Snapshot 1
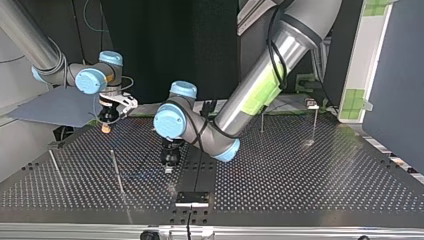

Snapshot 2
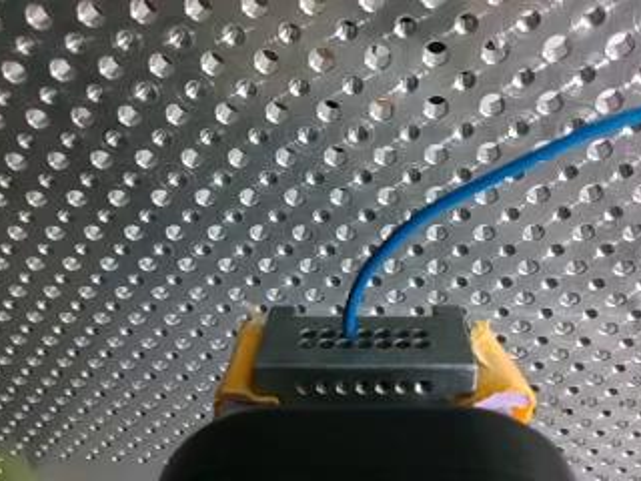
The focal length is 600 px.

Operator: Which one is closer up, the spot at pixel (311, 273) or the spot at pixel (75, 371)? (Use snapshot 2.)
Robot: The spot at pixel (311, 273)
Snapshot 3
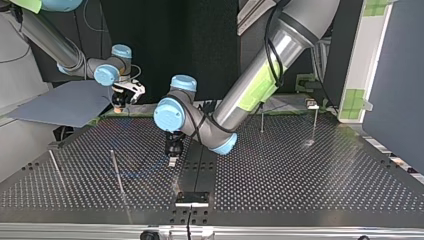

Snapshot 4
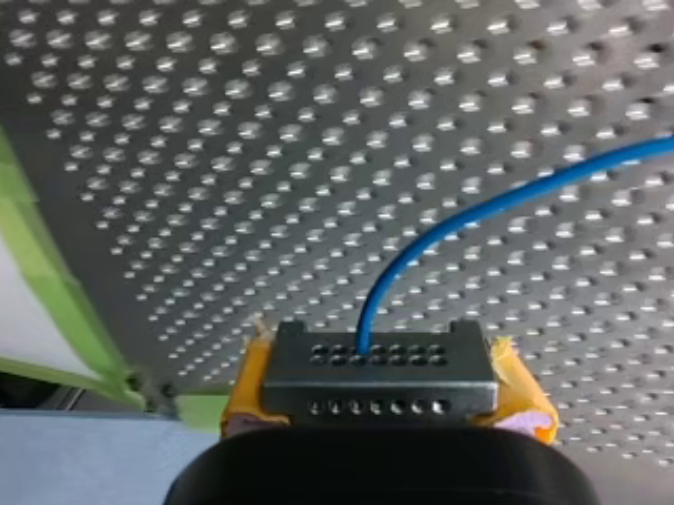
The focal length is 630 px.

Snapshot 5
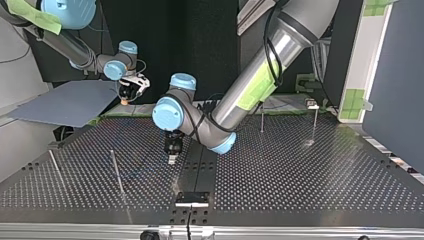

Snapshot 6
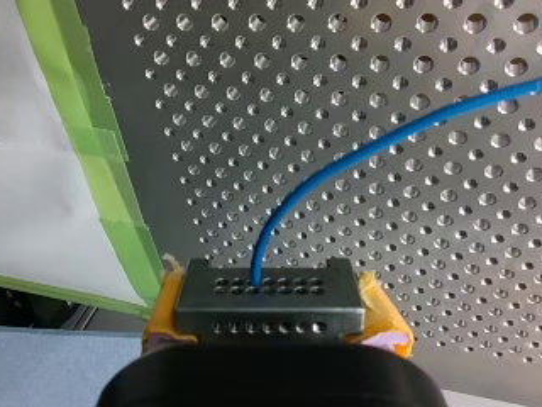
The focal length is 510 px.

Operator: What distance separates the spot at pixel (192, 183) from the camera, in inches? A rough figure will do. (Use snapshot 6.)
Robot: About 14 inches
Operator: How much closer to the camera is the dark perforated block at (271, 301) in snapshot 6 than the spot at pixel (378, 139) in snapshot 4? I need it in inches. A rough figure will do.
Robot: 6 inches
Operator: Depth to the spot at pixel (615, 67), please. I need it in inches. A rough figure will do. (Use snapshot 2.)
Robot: About 8 inches
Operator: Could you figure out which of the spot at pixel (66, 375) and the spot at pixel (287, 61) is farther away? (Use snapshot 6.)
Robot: The spot at pixel (66, 375)
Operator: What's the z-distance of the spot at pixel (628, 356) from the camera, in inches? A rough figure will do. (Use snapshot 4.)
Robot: About 12 inches
